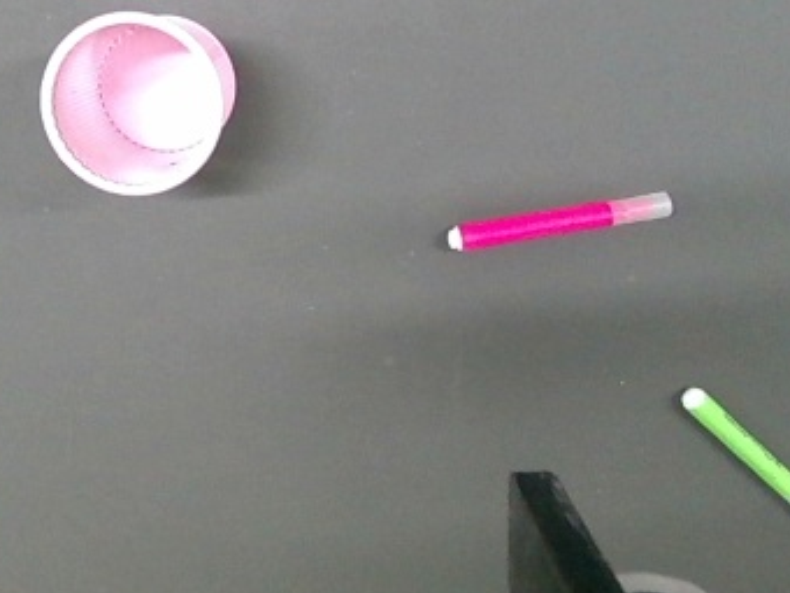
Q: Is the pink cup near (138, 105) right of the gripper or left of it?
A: left
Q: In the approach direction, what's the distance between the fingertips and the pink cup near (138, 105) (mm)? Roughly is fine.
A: 380 millimeters
